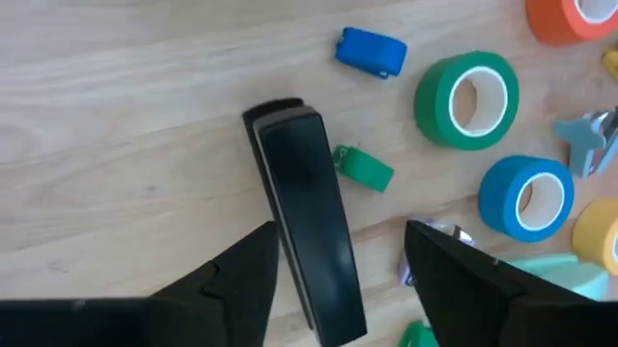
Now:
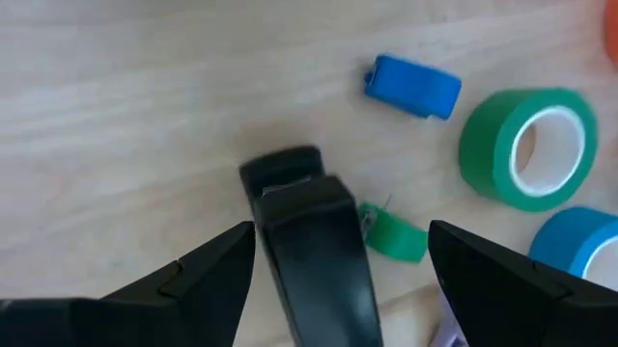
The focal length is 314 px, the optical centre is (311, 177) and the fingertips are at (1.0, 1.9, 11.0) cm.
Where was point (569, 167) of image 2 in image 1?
[497, 114]
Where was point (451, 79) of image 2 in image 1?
[398, 42]
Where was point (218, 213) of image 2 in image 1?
[226, 150]
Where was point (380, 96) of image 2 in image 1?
[346, 59]
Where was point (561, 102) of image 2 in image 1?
[485, 63]
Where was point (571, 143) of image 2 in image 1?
[497, 95]
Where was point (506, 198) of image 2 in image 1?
[449, 138]
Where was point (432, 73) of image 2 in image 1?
[383, 39]
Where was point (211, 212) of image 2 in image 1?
[221, 149]
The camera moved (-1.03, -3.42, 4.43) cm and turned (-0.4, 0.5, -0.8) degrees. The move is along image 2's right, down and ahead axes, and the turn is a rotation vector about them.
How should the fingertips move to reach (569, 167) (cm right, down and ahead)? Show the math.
Match in image 1: (497, 114)
Lens distortion: small
Corrected for the turn = (497, 114) rotated by (0.4, -0.5, 0.8) degrees = (494, 115)
Shift in x = 494 − 569 = -75 px
Pixels from centre = 494 − 311 = 183 px
Depth = (focal length × move right − pixels from centre × move ahead) ÷ shift = (314 × (-1.03) − 183 × 4.43) ÷ (-75) = (-323.42 − 810.69) ÷ (-75) = -1134.11 ÷ (-75) = 15.1 cm
Right of the camera ≈ 12.6 cm
Down from the camera ≈ -0.5 cm
From the fingertips = (right, down, depth) − fingertips = (12.6, -0.5, 15.1) − (1.0, 1.9, 11.0) = (11.6, -2.4, 4.1) cm
Between the fingers? no
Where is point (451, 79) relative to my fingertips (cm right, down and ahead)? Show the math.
Match in image 1: (398, 42)
Lens distortion: small
Corrected for the turn = (398, 42) rotated by (0.4, -0.5, 0.8) degrees = (397, 41)
Shift in x = 397 − 451 = -54 px
Pixels from centre = 397 − 311 = 86 px
Depth = (focal length × move right − pixels from centre × move ahead) ÷ shift = (314 × (-1.03) − 86 × 4.43) ÷ (-54) = (-323.42 − 380.98) ÷ (-54) = -704.4 ÷ (-54) = 13.0 cm
Right of the camera = (x − centre x) × depth ÷ focal length = (451 − 311) × 13.0 ÷ 314 = 5.8 cm
Down from the camera = (y − centre y) × depth ÷ focal length = (79 − 177) × 13.0 ÷ 314 = -4.1 cm
From the fingertips = (right, down, depth) − fingertips = (5.8, -4.1, 13.0) − (1.0, 1.9, 11.0) = (4.8, -6.0, 2.0) cm
Between the fingers? no
